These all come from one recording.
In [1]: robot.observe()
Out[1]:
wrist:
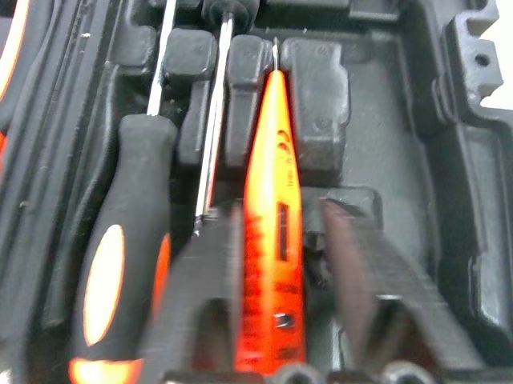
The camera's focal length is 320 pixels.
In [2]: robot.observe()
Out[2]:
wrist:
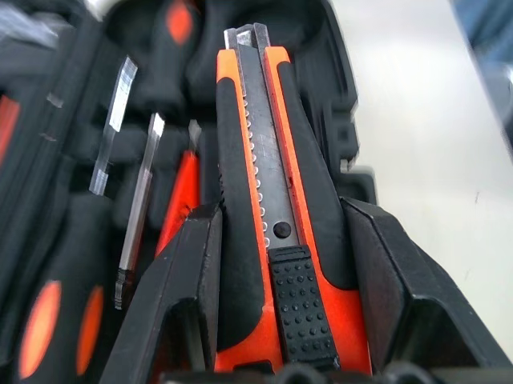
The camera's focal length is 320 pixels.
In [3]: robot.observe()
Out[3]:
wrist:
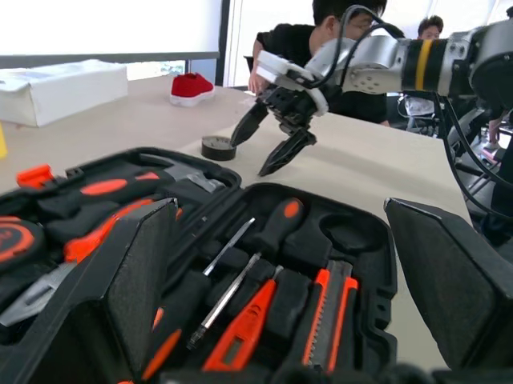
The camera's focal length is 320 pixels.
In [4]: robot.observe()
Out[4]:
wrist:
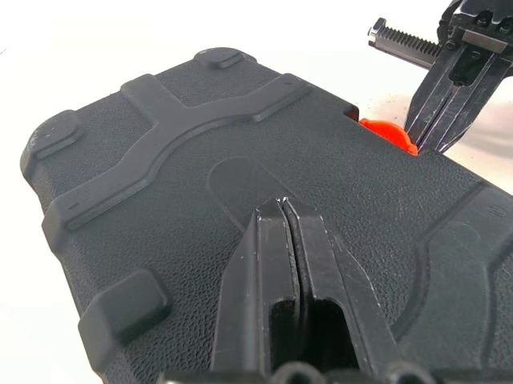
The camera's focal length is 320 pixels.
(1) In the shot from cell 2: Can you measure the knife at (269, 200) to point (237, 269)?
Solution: Approximately 1.0 inches.
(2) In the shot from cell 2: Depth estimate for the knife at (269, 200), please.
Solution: Approximately 3.8 inches.
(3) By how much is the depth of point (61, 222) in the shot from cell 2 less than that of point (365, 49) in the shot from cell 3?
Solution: 8.3 inches.
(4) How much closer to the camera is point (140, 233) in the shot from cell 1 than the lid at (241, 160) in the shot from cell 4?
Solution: 2.0 inches.
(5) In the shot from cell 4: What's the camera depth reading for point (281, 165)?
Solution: Approximately 5.4 inches.
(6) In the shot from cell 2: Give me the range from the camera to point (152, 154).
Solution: Approximately 5.7 inches.
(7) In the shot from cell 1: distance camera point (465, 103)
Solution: Approximately 4.0 inches.
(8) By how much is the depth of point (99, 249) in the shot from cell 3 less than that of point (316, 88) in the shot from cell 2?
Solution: 3.5 inches.
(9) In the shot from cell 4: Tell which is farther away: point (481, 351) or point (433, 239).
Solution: Point (433, 239).
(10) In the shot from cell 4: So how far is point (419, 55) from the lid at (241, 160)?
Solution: Approximately 4.5 inches.
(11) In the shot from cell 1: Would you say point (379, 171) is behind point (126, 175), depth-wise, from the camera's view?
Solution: Yes.
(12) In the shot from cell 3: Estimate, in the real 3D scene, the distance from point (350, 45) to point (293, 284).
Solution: Approximately 11.1 inches.
